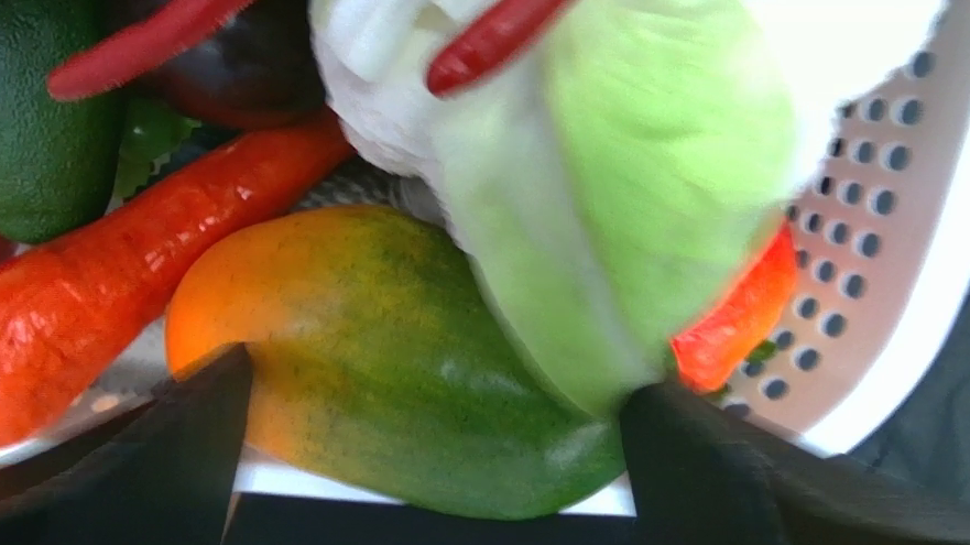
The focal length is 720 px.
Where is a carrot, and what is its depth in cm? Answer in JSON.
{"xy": [87, 294], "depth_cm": 16.9}
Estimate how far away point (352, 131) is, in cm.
13.4
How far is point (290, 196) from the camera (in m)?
0.184
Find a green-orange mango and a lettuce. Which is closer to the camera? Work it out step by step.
Green-orange mango: at (384, 352), depth ≈ 14.4 cm
Lettuce: at (617, 153), depth ≈ 9.4 cm
Depths: 9.4 < 14.4
Answer: lettuce
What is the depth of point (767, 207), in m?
0.100
